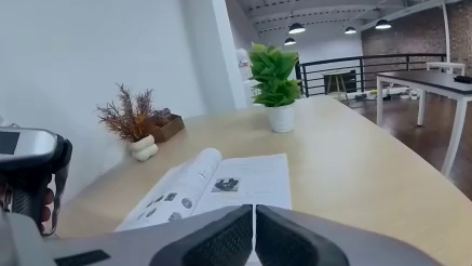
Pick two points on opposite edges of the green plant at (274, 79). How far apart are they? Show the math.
Actual size ≈ 18.3 cm
Opposite edges: (272, 47), (277, 106)
Size in the image = sqrt((277 - 272)^2 + (106 - 47)^2) = 59 px
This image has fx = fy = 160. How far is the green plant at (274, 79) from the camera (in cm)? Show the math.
Distance from the camera = focal length * actual size / size in the image = 160 * 18.3 / 59 = 49.6 cm
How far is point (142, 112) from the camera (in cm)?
51.3
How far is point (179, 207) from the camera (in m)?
0.238
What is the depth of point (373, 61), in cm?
373.7
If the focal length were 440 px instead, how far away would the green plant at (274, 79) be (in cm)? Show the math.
Distance from the camera = focal length * actual size / size in the image = 440 * 18.3 / 59 = 136.5 cm
